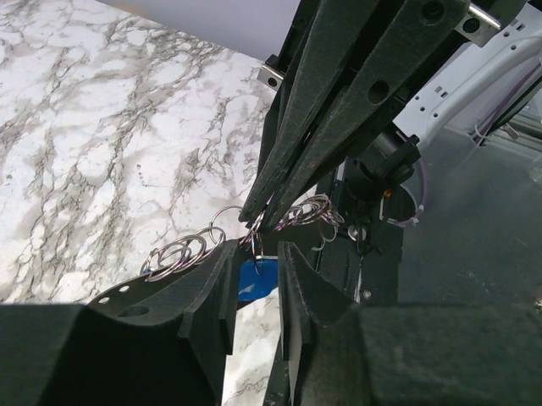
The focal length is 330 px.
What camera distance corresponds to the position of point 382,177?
1.484 ft

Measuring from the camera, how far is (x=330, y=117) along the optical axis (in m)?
0.142

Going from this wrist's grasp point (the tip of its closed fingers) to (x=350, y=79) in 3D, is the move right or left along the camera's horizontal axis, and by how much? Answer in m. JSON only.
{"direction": "right", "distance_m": 0.039}

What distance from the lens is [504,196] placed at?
2.124 ft

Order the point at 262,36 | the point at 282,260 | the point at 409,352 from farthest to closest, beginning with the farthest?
the point at 262,36, the point at 282,260, the point at 409,352

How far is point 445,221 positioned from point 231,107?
43.5 centimetres

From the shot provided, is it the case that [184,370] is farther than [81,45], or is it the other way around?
[81,45]

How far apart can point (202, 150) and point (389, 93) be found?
44.5 cm

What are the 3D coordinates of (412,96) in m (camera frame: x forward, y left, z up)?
(0.168, -0.070, 0.057)

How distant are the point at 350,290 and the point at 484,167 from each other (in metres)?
0.441

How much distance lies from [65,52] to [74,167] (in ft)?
0.894

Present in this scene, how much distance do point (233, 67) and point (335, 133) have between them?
0.611 meters

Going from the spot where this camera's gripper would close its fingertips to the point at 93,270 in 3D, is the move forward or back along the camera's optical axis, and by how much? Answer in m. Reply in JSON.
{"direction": "forward", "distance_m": 0.260}

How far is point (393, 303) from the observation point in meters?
0.473

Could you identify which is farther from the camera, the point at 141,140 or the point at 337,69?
the point at 141,140

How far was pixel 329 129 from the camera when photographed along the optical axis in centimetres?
14.3

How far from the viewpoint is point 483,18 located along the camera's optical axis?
133 mm

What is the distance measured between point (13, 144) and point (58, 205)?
131mm

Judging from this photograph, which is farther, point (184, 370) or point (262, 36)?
point (262, 36)

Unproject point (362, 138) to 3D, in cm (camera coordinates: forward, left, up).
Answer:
(17.8, -4.8, 3.7)

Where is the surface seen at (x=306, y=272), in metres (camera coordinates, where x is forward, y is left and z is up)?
(0.103, -0.010, -0.020)

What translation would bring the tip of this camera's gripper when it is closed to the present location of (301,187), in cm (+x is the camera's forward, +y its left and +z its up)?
(0.2, -1.9, 2.8)

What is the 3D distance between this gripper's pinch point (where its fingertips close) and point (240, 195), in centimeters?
37.2

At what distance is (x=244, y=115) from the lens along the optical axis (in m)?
0.615

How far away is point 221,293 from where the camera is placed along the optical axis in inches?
3.99

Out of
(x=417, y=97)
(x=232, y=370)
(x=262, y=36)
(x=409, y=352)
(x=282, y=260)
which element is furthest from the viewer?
(x=262, y=36)

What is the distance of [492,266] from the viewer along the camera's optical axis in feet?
1.798
